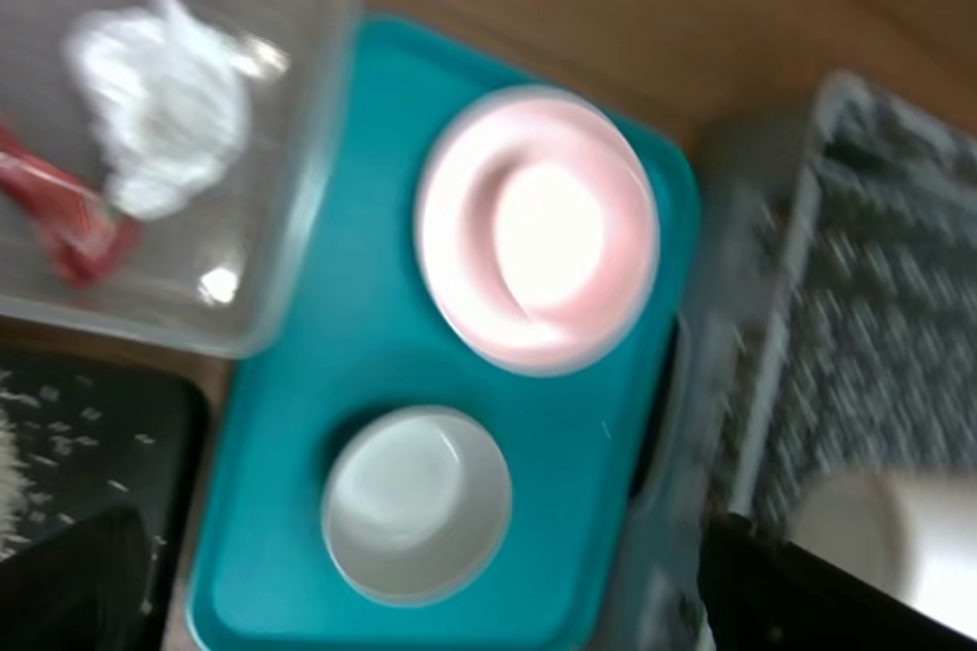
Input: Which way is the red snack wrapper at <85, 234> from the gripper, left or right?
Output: Left
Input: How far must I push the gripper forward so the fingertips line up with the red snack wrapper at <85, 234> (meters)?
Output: 0.216 meters
